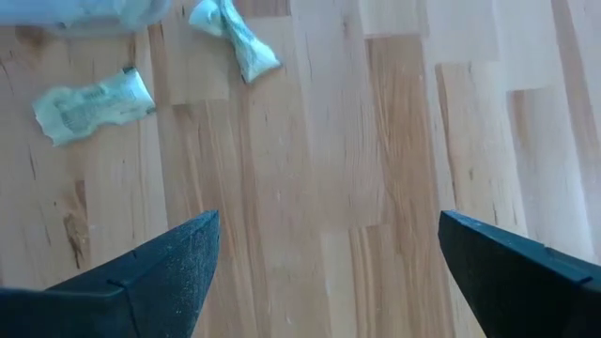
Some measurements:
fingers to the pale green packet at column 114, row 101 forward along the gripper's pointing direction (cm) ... 7.7
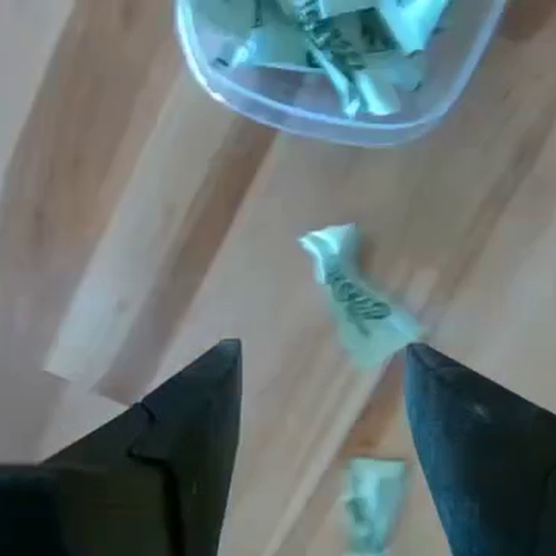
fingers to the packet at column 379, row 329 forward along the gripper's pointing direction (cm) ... 9.9
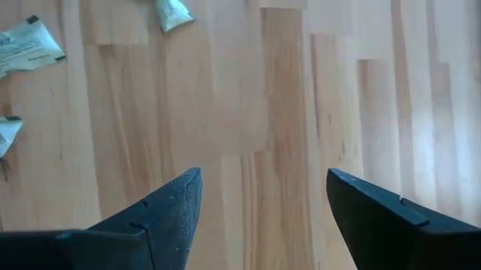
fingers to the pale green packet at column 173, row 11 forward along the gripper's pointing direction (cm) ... 9.8
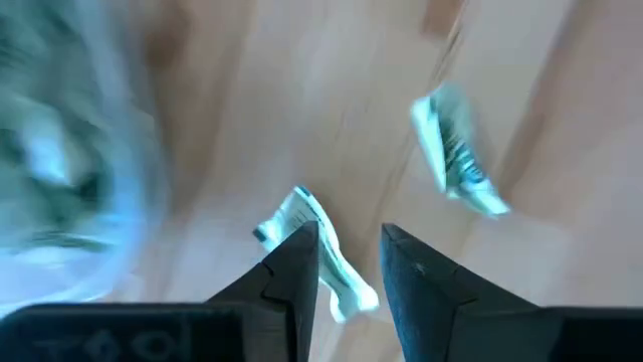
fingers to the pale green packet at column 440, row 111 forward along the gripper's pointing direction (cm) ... 3.8
